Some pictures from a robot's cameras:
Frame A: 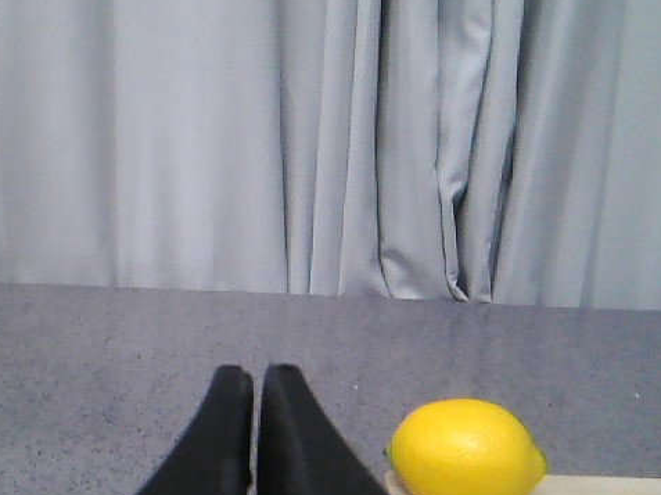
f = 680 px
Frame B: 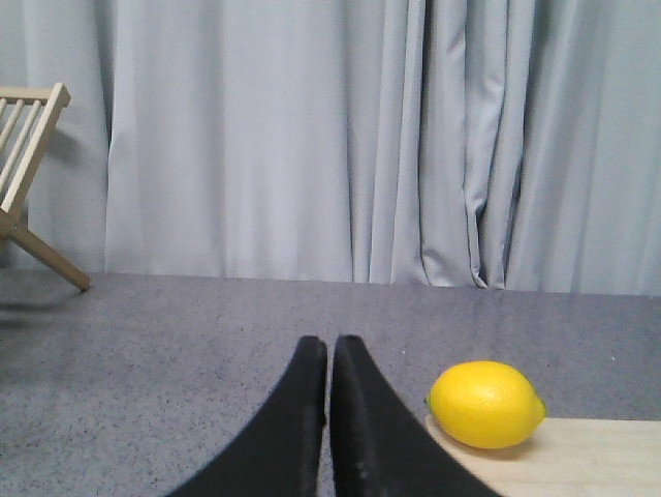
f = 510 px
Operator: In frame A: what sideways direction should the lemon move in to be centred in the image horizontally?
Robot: Left.
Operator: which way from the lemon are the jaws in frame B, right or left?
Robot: Left.
